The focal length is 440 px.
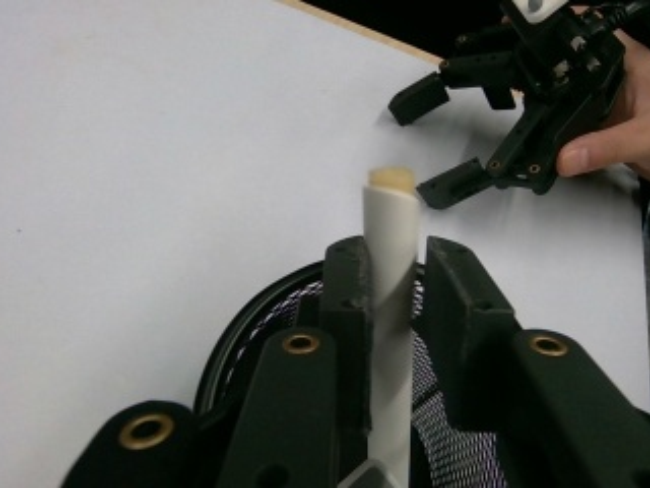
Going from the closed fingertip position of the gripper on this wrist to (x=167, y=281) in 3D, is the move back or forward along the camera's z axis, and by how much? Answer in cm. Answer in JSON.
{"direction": "forward", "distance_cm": 11.1}

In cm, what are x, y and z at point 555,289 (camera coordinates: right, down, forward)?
(13.7, 2.7, 25.1)

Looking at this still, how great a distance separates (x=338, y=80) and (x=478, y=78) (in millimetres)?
110

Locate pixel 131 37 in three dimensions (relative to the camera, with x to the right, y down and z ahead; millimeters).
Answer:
(-140, -150, 330)

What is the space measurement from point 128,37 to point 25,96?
87 mm

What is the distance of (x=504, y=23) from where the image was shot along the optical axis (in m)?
0.27

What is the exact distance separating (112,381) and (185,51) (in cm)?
24.3

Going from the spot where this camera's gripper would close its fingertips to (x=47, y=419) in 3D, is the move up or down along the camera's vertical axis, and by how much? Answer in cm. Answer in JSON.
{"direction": "down", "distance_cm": 6.2}

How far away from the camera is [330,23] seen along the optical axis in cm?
38.4

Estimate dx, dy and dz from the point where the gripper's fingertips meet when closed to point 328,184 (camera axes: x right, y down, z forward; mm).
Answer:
(-16, -45, 163)

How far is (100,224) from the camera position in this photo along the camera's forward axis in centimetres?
23.7

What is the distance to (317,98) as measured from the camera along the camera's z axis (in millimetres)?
323

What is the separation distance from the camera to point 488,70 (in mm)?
271

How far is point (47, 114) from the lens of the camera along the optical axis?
0.904 ft

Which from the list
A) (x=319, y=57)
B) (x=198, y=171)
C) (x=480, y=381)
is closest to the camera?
(x=480, y=381)

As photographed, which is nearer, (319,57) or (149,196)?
(149,196)

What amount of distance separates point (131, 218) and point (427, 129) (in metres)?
0.21

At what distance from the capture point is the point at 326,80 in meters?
0.34

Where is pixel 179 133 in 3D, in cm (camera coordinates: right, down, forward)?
(-9.0, -6.9, 28.3)

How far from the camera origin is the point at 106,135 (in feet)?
0.90

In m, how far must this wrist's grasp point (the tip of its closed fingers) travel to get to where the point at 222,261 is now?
0.14

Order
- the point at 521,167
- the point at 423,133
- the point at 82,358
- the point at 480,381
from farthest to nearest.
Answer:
the point at 423,133, the point at 521,167, the point at 82,358, the point at 480,381

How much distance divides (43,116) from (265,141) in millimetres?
130

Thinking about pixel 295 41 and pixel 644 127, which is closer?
pixel 644 127

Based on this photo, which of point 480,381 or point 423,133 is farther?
point 423,133

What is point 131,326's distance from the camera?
20.8 cm

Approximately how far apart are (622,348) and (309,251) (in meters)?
0.18
